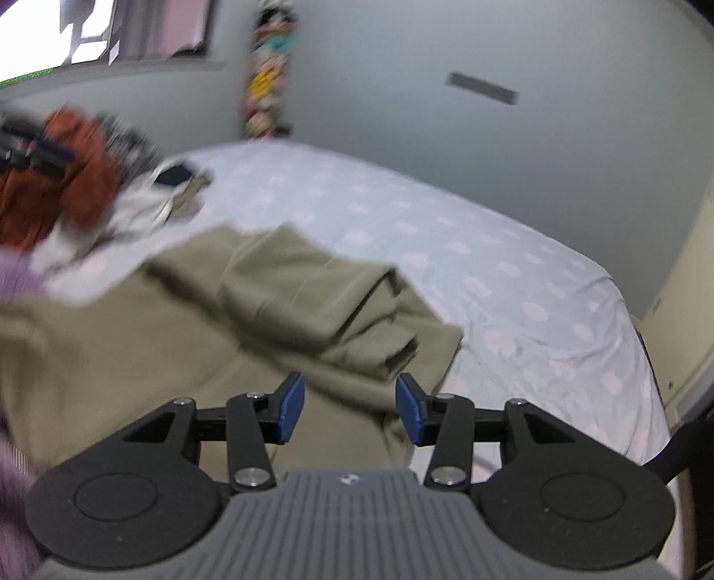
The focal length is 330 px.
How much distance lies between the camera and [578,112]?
1410 millimetres

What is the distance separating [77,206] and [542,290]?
1079 millimetres

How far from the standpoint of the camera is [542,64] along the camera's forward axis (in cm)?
136.7

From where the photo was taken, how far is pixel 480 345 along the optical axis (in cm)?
50.8

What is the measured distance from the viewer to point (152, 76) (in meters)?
1.346

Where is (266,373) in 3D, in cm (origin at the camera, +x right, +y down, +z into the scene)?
(-11.7, 9.4, 42.2)

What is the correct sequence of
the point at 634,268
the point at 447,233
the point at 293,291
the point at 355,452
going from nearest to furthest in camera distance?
the point at 355,452 → the point at 293,291 → the point at 447,233 → the point at 634,268

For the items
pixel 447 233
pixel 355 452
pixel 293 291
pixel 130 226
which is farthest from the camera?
pixel 447 233

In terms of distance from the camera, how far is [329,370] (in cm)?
40.2

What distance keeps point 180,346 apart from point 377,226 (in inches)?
22.94

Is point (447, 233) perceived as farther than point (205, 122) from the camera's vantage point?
No

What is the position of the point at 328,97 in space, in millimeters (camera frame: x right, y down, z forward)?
(-186, -1412, 2004)

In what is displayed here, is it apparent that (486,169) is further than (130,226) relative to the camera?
Yes

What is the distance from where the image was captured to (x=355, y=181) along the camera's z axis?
1142 mm

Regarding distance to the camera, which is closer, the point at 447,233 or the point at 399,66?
the point at 447,233

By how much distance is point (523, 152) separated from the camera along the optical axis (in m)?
1.684

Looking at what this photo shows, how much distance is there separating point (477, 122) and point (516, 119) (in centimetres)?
24.6

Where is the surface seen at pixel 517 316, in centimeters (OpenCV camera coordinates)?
(31.4, 2.9, 59.3)

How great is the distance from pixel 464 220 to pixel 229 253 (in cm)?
77.2

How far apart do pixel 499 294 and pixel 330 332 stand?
0.412 m

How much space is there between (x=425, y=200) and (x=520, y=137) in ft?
3.664

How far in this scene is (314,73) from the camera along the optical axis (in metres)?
1.940

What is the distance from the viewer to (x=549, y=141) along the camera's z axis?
5.188ft
